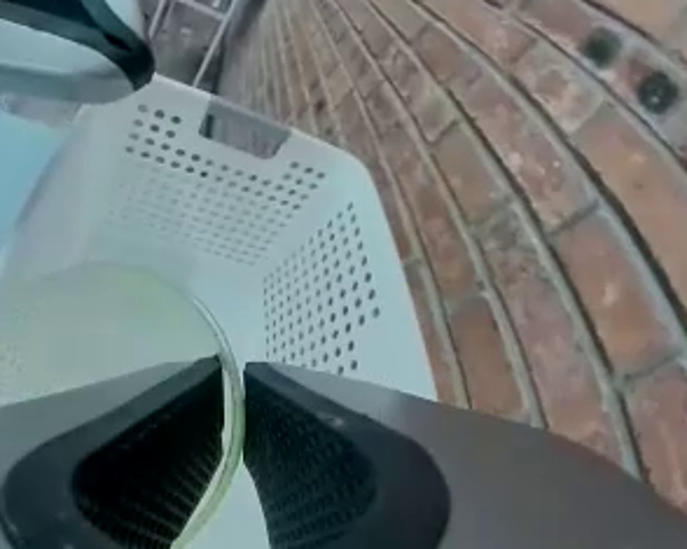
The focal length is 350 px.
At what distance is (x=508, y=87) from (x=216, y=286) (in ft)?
1.300

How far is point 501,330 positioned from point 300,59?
0.880 m

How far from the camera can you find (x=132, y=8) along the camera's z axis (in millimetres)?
78

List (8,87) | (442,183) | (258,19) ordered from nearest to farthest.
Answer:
(8,87), (442,183), (258,19)

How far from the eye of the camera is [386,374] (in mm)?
262

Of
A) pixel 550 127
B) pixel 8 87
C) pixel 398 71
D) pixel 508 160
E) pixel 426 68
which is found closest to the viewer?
pixel 8 87

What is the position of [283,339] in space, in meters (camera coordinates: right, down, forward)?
(-0.060, 0.069, 0.373)

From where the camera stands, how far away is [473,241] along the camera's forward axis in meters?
0.354

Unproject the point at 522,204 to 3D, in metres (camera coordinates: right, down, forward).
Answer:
(0.163, -0.056, 0.318)

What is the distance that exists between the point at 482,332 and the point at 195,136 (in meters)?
0.306

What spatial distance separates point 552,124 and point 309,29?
84.4cm

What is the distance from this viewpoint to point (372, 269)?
29.8 centimetres

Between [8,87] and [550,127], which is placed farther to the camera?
[550,127]

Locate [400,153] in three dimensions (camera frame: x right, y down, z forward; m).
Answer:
(0.081, -0.158, 0.464)

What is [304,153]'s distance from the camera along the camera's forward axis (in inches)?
12.28

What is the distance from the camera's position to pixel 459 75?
1.311 ft

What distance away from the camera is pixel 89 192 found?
0.861 ft

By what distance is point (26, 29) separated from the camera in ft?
0.204

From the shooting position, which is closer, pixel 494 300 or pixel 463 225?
pixel 494 300

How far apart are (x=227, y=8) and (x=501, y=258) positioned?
1.966 meters

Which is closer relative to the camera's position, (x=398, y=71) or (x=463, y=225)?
(x=463, y=225)

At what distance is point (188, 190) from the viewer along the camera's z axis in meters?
0.315

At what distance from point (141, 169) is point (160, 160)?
0.022 metres
